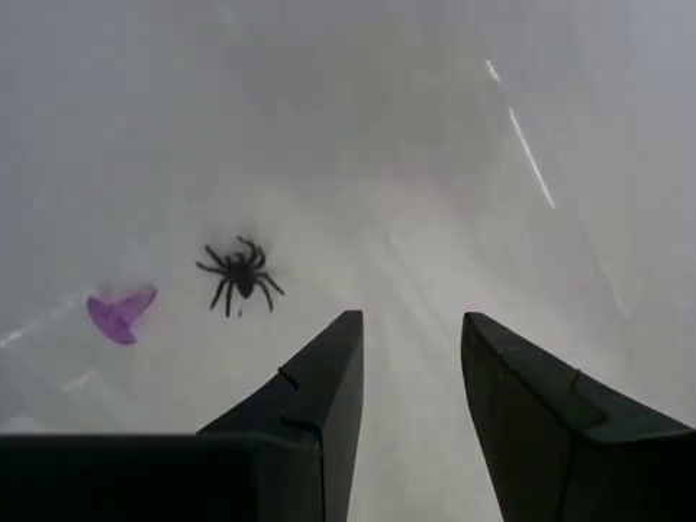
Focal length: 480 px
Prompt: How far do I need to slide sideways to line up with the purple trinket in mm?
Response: Roughly 115 mm to the left for the purple trinket.

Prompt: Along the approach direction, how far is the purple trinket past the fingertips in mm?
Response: About 71 mm, forward only.

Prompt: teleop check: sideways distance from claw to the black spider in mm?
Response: Looks like 65 mm to the left.

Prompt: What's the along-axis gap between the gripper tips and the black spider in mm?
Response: That'd be 73 mm.

